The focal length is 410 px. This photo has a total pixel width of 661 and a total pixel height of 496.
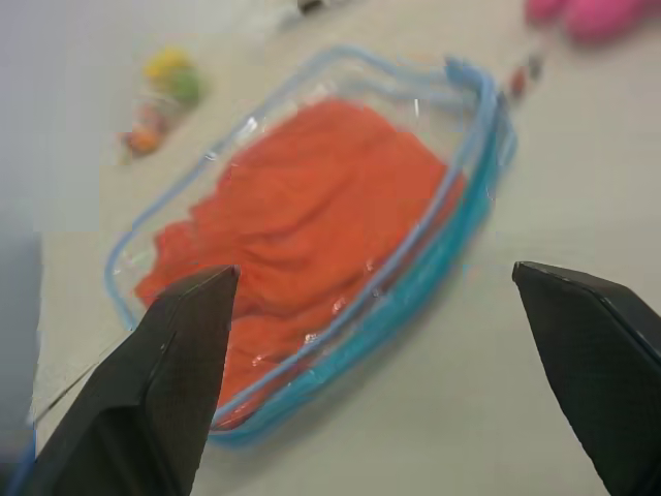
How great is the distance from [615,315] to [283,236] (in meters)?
0.183

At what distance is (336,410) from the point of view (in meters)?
0.191

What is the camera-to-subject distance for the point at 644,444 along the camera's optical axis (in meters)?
0.061

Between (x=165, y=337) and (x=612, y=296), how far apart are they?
77 mm

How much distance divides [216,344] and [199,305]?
0.042 feet

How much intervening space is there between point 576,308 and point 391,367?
0.121 m

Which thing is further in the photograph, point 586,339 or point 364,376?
point 364,376

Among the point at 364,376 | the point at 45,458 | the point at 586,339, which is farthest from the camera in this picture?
the point at 364,376

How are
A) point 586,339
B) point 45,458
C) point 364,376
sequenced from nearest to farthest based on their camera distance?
point 45,458
point 586,339
point 364,376

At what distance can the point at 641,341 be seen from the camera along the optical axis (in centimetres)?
6.2

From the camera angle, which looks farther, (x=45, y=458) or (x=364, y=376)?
(x=364, y=376)

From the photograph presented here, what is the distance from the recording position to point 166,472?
0.062m

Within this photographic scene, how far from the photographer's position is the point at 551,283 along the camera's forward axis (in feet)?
0.282

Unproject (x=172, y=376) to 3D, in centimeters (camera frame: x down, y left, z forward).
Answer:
(2.0, 2.5, 6.4)

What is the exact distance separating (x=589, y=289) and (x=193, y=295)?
7.3 centimetres

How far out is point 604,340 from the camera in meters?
0.069

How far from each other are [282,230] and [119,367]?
17.6cm

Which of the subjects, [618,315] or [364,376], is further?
[364,376]

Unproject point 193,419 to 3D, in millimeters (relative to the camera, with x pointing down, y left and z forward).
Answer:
(30, 24, 71)

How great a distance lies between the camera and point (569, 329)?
7.9cm

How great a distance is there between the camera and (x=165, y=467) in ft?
0.202

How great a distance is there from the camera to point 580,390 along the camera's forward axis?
76 mm

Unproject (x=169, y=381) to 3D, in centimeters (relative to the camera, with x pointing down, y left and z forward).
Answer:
(2.1, 2.5, 6.3)
